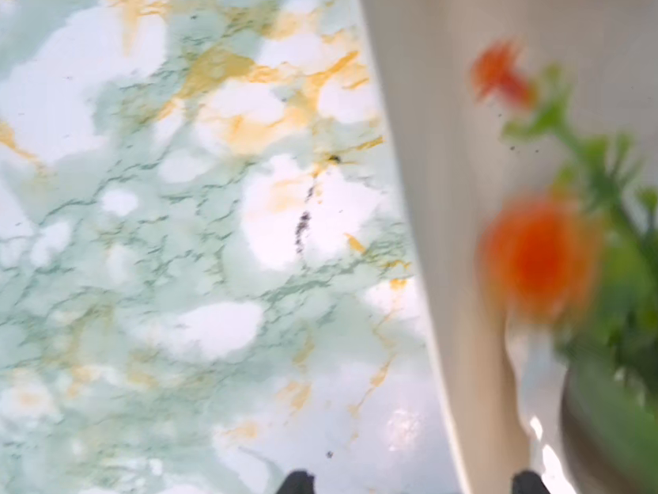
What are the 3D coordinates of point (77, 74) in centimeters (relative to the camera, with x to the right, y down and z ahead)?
(-9.9, -6.6, 22.5)

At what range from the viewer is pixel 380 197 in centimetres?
19.4

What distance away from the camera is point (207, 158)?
215 millimetres

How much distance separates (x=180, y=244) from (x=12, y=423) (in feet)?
0.475

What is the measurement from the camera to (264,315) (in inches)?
8.95

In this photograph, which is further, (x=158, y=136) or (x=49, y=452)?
(x=49, y=452)

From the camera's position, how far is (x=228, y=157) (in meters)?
0.211

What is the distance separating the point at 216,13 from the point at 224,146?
0.046 meters

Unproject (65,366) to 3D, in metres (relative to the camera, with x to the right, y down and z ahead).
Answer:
(-0.121, 0.051, 0.275)

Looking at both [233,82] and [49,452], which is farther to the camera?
[49,452]

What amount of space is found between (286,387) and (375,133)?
109mm

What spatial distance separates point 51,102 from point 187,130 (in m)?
0.063

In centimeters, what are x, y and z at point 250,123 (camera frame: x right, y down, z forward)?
(-2.8, -4.4, 20.4)

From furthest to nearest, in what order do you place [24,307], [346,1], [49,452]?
[49,452] > [24,307] > [346,1]

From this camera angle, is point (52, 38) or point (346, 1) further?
point (52, 38)

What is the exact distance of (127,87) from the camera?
21.8 centimetres

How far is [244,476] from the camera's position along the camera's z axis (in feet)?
0.842

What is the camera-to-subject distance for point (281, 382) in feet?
0.768

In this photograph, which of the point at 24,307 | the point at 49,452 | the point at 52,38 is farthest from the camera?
the point at 49,452

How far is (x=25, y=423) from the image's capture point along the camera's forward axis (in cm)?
29.6

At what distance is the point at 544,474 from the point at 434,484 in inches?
4.13

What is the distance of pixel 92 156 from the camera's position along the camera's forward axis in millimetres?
234
